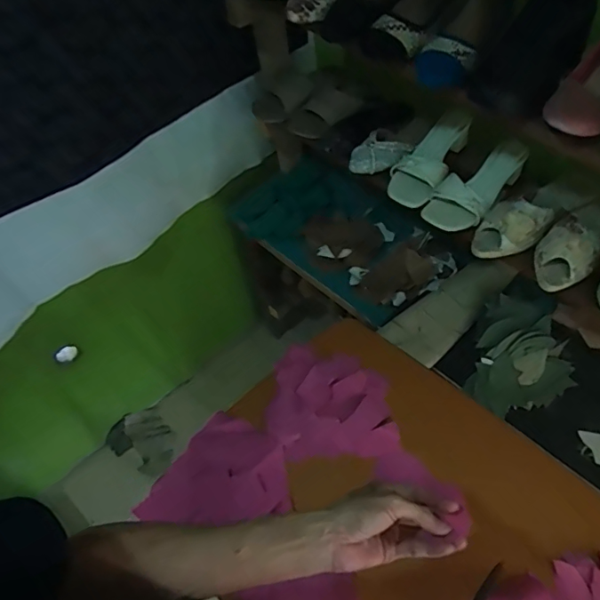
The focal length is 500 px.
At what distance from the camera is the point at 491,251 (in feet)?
2.494

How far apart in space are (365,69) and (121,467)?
129.0 cm

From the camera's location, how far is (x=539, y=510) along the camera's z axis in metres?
0.696

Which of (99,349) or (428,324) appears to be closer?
(428,324)

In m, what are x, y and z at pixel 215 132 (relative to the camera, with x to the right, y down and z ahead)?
(-0.174, -0.350, 1.068)

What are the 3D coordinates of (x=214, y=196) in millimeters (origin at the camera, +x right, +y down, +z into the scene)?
(-203, -251, 1229)

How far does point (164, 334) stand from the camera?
4.419 ft

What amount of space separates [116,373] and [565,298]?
1.141m

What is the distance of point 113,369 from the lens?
1.384m

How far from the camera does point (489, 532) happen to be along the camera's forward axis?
2.220ft

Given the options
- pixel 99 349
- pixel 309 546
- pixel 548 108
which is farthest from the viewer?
pixel 99 349

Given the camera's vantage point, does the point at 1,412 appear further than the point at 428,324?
Yes

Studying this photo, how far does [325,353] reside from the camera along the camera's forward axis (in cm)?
85.2

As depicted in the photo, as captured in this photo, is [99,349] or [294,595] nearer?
[294,595]

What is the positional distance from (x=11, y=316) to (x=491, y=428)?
0.944 meters

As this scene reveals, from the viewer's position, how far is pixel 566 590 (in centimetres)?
62.6

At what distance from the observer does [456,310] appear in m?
0.943

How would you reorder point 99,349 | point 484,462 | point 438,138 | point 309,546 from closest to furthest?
1. point 309,546
2. point 484,462
3. point 438,138
4. point 99,349

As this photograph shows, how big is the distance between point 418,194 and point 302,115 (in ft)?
0.987

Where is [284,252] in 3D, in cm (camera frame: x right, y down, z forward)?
(-3.4, -11.1, 116.2)

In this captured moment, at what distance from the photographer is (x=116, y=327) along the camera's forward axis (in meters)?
1.262

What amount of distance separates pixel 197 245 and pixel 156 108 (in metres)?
0.304

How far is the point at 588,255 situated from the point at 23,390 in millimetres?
1304
